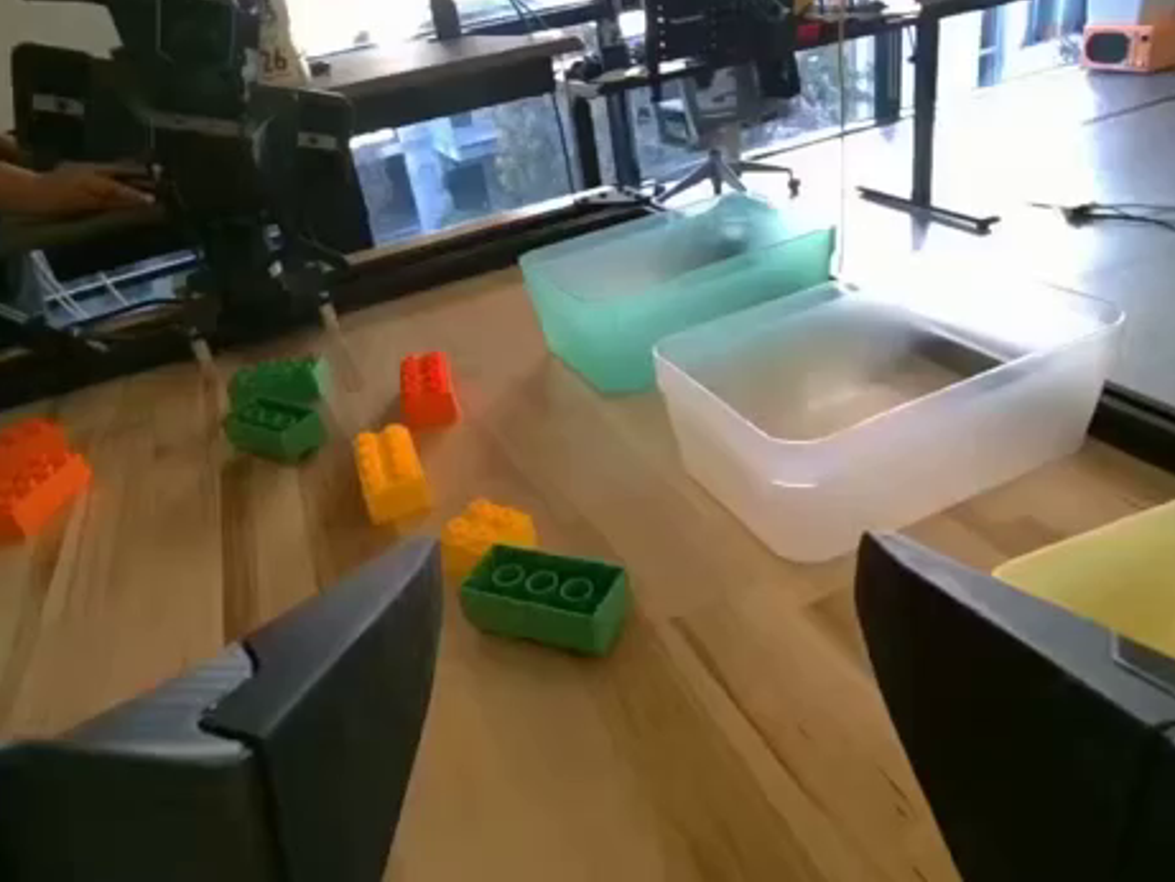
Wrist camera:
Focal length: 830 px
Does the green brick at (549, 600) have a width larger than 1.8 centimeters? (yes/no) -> yes
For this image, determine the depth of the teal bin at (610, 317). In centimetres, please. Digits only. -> 48.2
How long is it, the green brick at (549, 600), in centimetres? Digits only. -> 6.6
